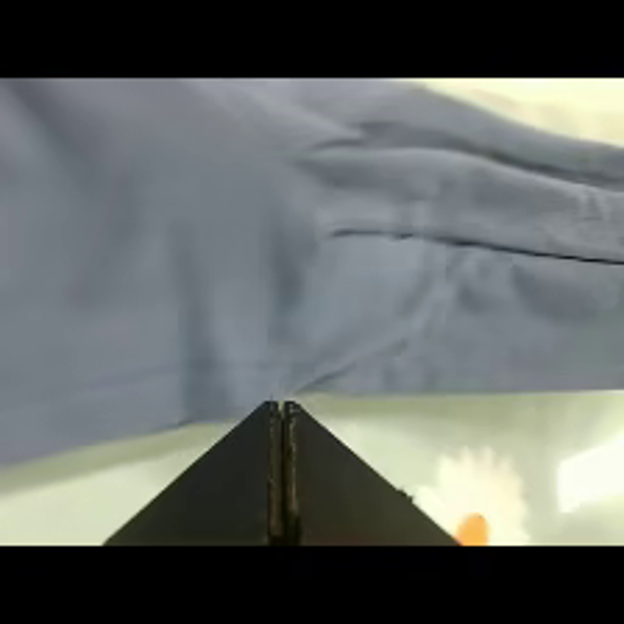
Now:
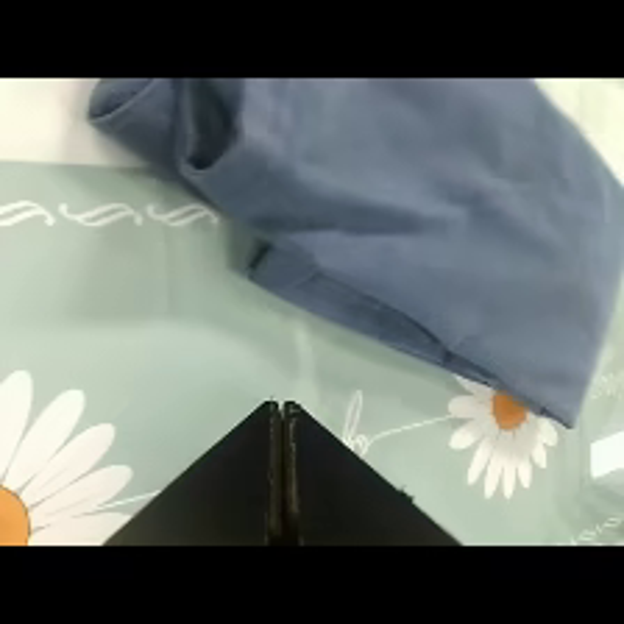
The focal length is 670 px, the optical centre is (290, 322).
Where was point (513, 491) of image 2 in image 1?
out of view
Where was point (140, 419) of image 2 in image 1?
out of view
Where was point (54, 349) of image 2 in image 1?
out of view
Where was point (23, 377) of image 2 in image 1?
out of view
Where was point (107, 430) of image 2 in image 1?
out of view
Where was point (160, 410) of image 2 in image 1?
out of view
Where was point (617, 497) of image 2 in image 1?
out of view
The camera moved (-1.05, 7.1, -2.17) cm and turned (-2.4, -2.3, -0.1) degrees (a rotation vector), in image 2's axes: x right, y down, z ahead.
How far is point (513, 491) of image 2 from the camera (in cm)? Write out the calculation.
In image 1: out of view, so can't triangulate
Depth by eye ≈ 43.2 cm
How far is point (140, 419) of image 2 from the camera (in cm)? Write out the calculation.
In image 1: out of view, so can't triangulate
Depth by eye ≈ 27.5 cm
